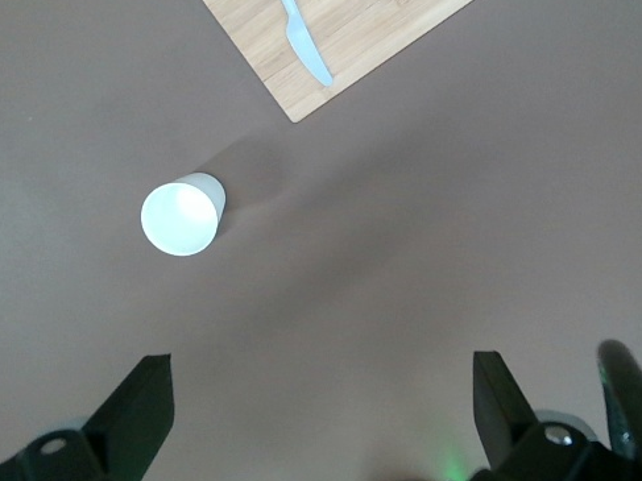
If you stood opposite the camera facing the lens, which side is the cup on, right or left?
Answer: right
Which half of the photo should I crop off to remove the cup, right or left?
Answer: left
